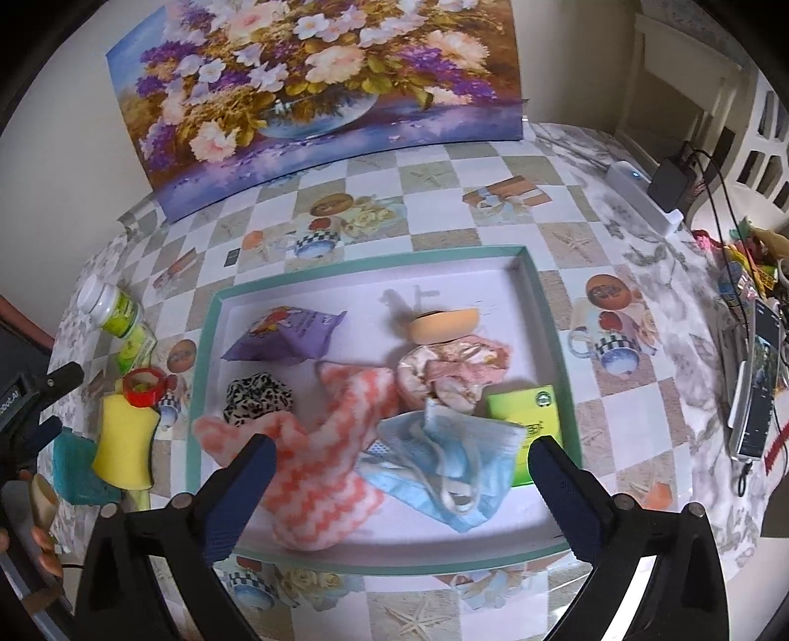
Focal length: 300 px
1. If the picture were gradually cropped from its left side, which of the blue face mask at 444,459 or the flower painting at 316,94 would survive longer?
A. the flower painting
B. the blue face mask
B. the blue face mask
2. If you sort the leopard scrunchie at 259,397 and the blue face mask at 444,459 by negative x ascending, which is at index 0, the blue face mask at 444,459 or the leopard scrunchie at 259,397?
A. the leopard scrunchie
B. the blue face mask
B. the blue face mask
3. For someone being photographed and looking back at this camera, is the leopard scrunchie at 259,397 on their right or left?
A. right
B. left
A. right
